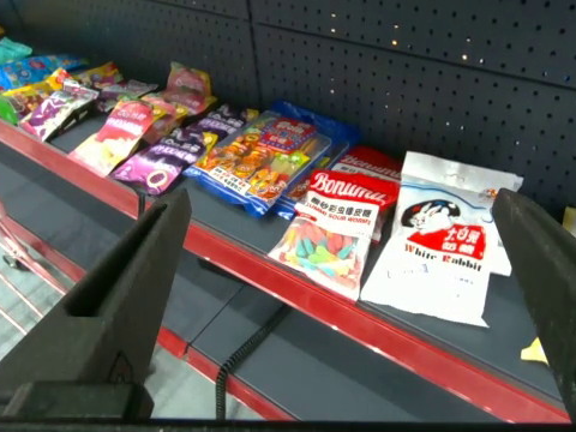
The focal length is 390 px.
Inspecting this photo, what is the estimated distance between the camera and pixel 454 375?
40.9 cm

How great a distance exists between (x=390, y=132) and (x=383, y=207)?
193 millimetres

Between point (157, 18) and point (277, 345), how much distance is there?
72.0cm

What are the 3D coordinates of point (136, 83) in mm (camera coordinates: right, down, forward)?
(-337, -297, 906)

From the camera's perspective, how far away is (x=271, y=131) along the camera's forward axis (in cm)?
65.9

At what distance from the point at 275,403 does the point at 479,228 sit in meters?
0.552

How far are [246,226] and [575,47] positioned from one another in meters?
0.456

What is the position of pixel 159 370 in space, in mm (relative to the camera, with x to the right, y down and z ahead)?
(-307, 372, 966)

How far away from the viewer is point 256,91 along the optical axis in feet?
2.496

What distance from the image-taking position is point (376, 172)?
604 mm

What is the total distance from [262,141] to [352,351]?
49.0 cm

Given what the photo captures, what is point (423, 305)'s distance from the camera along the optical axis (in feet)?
1.437

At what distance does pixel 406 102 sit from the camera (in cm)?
59.6

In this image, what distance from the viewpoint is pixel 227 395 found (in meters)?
0.866

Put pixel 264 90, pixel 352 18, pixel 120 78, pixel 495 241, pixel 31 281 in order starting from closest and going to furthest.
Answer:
1. pixel 495 241
2. pixel 352 18
3. pixel 264 90
4. pixel 120 78
5. pixel 31 281

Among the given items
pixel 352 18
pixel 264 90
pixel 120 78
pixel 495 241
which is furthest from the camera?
pixel 120 78

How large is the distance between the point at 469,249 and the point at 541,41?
26.0cm

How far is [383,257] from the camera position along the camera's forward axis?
0.473 meters

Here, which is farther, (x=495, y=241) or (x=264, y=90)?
(x=264, y=90)

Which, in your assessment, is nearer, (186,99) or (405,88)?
(405,88)

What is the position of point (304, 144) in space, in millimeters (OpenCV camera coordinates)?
(28, -114, 636)

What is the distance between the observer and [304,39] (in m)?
0.631
